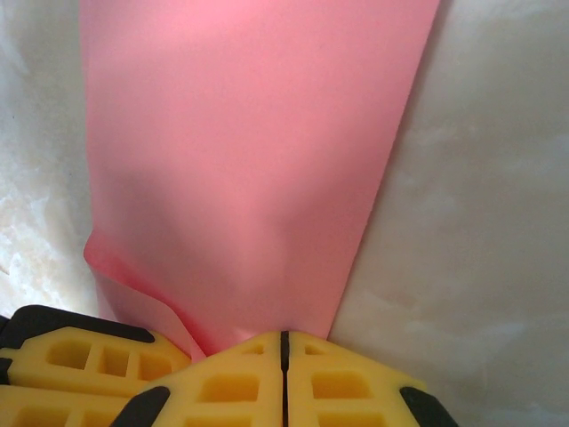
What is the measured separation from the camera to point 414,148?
0.205 feet

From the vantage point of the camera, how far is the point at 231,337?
4.13 inches

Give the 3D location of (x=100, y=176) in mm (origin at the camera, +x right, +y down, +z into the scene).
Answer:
(-63, -14, 119)

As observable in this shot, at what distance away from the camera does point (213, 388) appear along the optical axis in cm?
7.1

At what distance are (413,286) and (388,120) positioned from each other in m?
0.03

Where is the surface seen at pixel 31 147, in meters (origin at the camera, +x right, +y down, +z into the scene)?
(-0.104, -0.029, 0.142)

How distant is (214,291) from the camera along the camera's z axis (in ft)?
0.34

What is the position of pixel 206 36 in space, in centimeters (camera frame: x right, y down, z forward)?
(-1.8, -4.1, 7.9)

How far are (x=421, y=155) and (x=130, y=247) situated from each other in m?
0.10

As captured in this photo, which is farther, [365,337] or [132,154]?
[132,154]

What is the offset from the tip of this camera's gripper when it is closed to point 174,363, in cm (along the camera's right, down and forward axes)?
(-3.5, 1.0, 1.6)

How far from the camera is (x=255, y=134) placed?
7.9cm

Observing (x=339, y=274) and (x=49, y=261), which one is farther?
(x=49, y=261)

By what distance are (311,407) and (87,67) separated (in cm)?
11.3

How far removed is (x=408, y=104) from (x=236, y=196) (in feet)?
0.15

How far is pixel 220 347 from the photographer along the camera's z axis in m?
0.11

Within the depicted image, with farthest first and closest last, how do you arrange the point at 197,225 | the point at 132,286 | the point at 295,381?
the point at 132,286 > the point at 197,225 > the point at 295,381

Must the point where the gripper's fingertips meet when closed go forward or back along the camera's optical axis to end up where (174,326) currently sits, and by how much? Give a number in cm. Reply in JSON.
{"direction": "forward", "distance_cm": 2.2}

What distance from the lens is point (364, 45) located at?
0.204 ft

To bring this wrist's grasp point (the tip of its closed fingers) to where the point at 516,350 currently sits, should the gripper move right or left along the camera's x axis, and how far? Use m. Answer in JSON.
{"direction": "right", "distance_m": 0.042}

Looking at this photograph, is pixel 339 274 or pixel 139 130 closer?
pixel 339 274

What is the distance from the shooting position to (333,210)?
0.07 meters

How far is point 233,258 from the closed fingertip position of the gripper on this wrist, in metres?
0.03

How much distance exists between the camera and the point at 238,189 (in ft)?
0.28

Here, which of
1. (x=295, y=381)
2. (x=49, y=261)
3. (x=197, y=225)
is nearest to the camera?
(x=295, y=381)

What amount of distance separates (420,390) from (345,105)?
0.179ft

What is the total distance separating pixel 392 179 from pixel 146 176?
0.07 m
